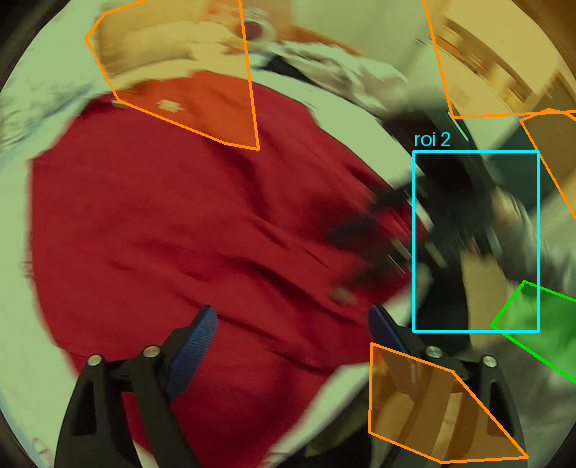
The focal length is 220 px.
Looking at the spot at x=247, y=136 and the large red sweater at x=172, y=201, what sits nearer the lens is the large red sweater at x=172, y=201.
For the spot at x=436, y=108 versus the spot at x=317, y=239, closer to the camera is the spot at x=436, y=108.
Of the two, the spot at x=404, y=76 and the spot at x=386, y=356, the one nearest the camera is the spot at x=386, y=356.
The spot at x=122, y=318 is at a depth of 15.4 centimetres.
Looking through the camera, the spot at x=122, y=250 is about 18.0 centimetres away.
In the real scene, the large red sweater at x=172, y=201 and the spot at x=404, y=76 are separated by 69.5 centimetres, point to point.
